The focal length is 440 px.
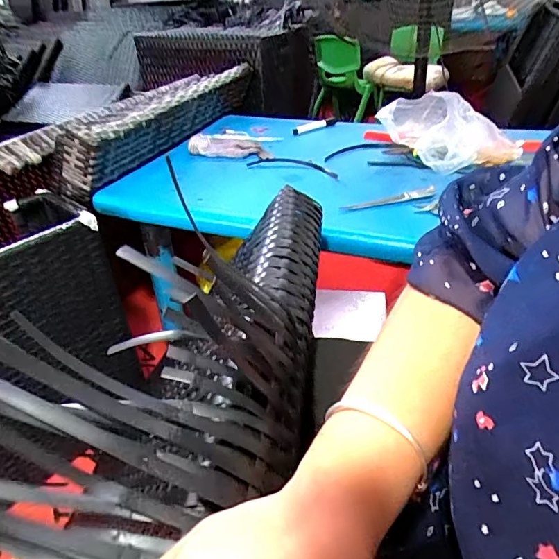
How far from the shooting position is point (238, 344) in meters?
0.315

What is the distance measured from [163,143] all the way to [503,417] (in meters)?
1.010

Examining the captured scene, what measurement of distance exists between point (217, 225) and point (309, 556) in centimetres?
64.2

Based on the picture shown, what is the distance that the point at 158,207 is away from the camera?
0.869 meters

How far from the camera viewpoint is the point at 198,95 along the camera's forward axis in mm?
1106

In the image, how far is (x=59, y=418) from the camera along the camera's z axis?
9.14 inches

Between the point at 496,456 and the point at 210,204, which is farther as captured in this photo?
the point at 210,204

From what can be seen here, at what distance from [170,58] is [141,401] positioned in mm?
1628

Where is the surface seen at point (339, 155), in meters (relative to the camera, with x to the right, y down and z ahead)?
(0.136, -0.280, 0.994)

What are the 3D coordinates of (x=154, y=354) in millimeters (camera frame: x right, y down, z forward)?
(-361, 217, 1270)

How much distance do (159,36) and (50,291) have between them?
117.2 centimetres

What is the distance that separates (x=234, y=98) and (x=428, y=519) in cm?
127.7

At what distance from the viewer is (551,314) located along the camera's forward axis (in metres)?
0.208

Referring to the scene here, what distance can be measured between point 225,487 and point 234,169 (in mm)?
822

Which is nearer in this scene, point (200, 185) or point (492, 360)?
point (492, 360)

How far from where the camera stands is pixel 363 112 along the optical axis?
263.3 centimetres

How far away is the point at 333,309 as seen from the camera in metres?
1.441

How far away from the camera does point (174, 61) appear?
63.00 inches

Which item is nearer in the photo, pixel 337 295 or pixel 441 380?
pixel 441 380

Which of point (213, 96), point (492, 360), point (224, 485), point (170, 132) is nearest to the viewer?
point (492, 360)

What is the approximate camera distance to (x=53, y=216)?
89.1 cm

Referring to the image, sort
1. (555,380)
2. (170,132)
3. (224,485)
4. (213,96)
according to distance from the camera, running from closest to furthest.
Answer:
(555,380) → (224,485) → (170,132) → (213,96)

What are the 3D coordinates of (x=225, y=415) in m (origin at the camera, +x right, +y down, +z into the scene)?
(-0.034, 0.086, 0.279)
